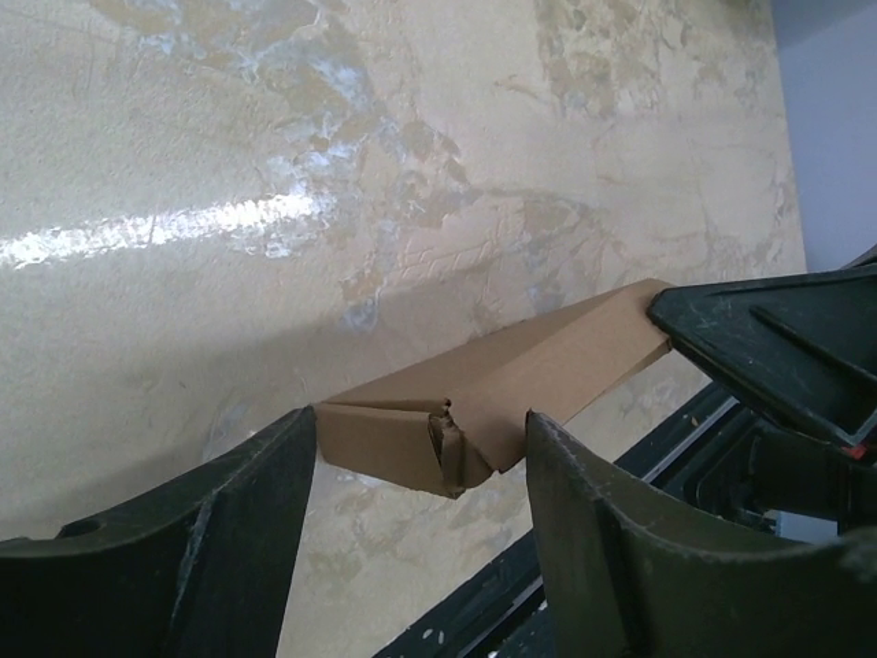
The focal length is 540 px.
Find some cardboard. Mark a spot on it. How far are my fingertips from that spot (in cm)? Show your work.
Where the fingertips would meet: at (417, 422), depth ≈ 14.8 cm
Cardboard: at (433, 425), depth ≈ 15.3 cm
Ahead = object depth − fingertip depth = 15.3 − 14.8 = 0.5 cm
Right of the fingertips ≈ 0.4 cm
Down from the fingertips ≈ 0.2 cm
Distance = √(ahead² + right² + down²) = √(0.5² + 0.4² + 0.2²) = 0.7 cm
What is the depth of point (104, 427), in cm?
16.9
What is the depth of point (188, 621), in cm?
7.3
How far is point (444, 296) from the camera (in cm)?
25.8
